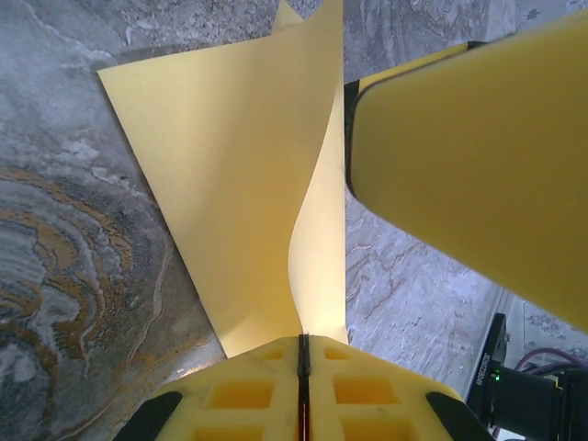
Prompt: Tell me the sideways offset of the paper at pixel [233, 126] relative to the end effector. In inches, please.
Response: left: 0.8

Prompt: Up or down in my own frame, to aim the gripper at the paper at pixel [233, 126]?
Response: up

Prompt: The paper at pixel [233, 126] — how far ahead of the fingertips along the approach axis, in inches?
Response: 1.2

